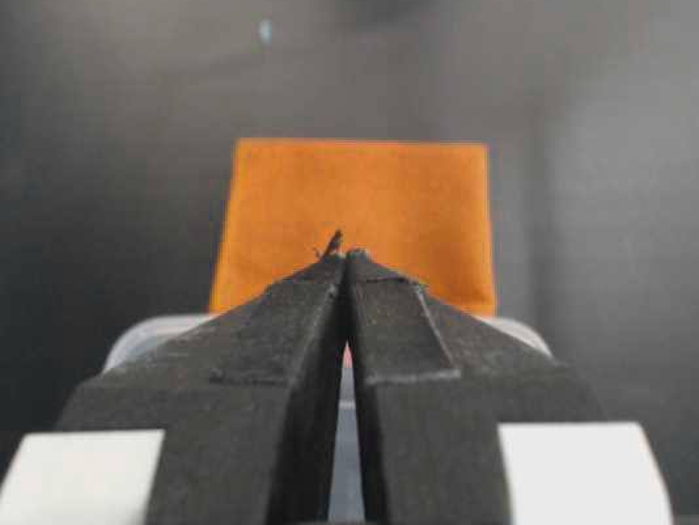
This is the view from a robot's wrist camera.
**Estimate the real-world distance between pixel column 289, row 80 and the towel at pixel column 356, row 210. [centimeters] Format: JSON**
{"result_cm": 12.3}

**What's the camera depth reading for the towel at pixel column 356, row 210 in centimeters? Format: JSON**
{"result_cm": 51.1}

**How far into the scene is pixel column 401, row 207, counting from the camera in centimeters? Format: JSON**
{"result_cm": 51.1}

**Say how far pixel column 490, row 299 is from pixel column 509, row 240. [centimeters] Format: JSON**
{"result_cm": 4.2}

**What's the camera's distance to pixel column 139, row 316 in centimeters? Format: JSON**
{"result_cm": 48.6}

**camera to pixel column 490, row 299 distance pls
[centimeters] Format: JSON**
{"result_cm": 48.1}

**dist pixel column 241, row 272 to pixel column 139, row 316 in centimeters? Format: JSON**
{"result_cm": 6.4}

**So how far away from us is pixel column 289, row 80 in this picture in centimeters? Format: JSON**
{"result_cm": 57.5}

